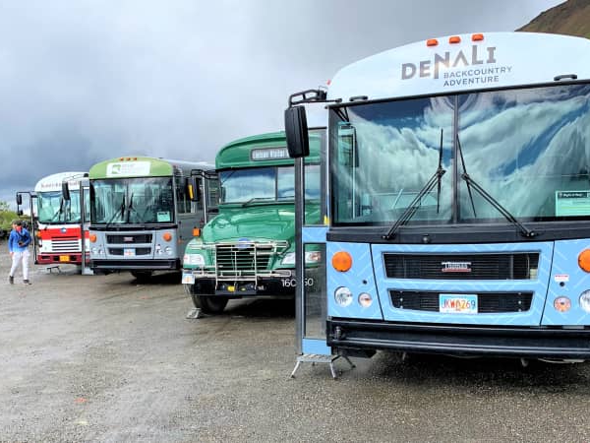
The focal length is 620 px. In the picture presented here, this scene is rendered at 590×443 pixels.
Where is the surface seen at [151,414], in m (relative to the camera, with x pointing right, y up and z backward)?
(-1.25, -1.69, -5.38)

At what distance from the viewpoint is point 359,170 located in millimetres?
5899

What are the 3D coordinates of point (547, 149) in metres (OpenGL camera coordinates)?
(2.16, 0.62, -5.45)

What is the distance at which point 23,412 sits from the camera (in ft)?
18.1

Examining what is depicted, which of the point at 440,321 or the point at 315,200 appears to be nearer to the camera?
the point at 440,321

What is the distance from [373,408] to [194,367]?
8.01 feet

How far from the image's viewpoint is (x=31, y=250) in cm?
3117

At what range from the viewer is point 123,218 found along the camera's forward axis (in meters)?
15.1

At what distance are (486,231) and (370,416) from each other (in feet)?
5.98

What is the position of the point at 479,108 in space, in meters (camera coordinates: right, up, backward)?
(1.62, 0.99, -5.58)

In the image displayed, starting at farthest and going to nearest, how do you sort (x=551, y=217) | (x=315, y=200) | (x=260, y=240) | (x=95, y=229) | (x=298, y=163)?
(x=95, y=229)
(x=260, y=240)
(x=315, y=200)
(x=298, y=163)
(x=551, y=217)

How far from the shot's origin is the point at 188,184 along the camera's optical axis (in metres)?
15.0

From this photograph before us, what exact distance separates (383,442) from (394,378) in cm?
181

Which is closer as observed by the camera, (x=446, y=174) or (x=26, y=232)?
(x=446, y=174)

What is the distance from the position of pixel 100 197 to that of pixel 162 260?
95.7 inches

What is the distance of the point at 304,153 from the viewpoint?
584cm

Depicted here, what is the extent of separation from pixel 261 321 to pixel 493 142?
553cm

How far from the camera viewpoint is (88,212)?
722 inches

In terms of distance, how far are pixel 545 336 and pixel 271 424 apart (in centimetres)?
234

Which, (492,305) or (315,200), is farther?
(315,200)

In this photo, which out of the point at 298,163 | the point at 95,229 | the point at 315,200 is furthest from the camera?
the point at 95,229

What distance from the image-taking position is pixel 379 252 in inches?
223

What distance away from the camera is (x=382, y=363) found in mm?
6986
